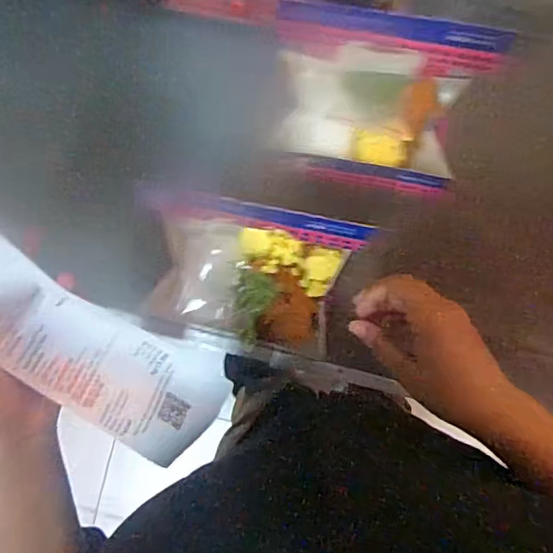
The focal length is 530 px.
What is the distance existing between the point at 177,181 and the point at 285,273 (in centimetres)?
17.2

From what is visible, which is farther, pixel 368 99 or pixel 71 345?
pixel 368 99

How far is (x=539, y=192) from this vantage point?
596 millimetres

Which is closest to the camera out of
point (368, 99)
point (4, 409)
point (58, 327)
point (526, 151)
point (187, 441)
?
point (4, 409)

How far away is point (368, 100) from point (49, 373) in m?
0.370

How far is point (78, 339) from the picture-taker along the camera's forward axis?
34.7 cm

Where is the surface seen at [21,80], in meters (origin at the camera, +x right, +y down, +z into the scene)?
(-0.281, -0.214, 0.554)

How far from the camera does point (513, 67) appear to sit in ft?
1.862

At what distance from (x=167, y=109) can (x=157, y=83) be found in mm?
28

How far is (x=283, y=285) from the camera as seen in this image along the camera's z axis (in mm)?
473

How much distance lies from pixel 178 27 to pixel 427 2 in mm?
259

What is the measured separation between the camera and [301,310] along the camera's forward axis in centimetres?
47.8

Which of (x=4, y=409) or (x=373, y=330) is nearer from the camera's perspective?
(x=4, y=409)

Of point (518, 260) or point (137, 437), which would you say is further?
point (518, 260)

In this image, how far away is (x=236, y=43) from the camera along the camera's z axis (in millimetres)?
504

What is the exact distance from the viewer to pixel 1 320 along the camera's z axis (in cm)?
31.4

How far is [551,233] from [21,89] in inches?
23.50

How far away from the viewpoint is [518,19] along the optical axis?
0.548 metres

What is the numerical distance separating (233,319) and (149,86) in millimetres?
263

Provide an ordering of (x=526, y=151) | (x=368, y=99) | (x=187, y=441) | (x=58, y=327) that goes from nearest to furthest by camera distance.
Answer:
(x=58, y=327)
(x=187, y=441)
(x=368, y=99)
(x=526, y=151)

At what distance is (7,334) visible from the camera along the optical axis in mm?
317

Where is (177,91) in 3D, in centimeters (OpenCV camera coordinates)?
(-10.5, -19.1, 53.9)

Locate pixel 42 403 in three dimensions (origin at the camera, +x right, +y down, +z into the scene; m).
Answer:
(-0.147, 0.079, 0.319)
